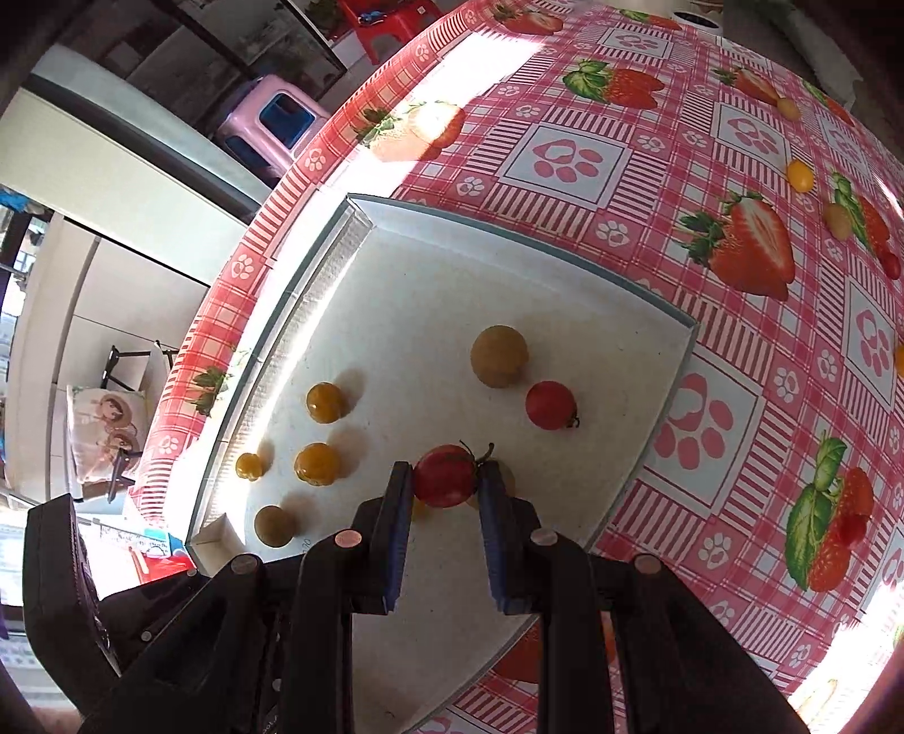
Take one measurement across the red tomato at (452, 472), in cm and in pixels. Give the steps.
True span ≈ 2.3 cm
Endpoints: (452, 444), (453, 506)
Apparent span = √((453 − 452)² + (506 − 444)²) = 62 px
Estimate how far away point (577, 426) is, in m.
0.146
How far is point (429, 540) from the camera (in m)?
0.167
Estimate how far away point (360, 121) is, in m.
0.210
